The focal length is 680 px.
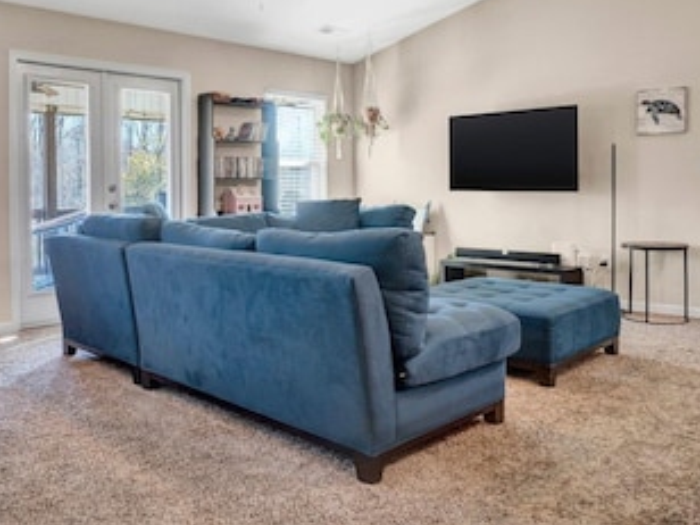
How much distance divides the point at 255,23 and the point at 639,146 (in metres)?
3.29

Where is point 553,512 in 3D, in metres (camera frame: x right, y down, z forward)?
(0.63, 0.79, 2.46)

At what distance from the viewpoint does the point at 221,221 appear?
162 inches

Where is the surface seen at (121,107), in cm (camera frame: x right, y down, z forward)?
(-189, -127, 528)

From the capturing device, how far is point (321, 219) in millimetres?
3936

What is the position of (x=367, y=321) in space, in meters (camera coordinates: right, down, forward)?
(0.04, 0.20, 2.49)

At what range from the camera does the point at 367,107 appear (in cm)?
720

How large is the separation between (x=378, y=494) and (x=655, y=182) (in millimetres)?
4164

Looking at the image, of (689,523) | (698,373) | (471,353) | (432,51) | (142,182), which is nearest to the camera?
(689,523)

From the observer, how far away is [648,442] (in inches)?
123

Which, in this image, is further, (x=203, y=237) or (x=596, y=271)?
(x=596, y=271)

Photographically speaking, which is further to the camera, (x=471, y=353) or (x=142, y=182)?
(x=142, y=182)

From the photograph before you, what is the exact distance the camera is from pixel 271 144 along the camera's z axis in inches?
256

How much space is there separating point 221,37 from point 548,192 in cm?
317

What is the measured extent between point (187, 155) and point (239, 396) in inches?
129

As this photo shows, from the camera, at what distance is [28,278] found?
4.85 metres

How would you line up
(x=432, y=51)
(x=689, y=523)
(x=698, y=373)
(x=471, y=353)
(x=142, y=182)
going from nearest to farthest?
(x=689, y=523) → (x=471, y=353) → (x=698, y=373) → (x=142, y=182) → (x=432, y=51)

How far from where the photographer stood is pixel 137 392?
3.51 m

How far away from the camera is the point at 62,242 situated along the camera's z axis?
3.97 m

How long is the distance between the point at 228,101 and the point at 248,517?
4.33 meters

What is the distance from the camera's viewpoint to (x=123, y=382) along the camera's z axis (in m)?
3.65

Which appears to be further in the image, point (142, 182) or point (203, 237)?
point (142, 182)

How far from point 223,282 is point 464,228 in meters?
4.19
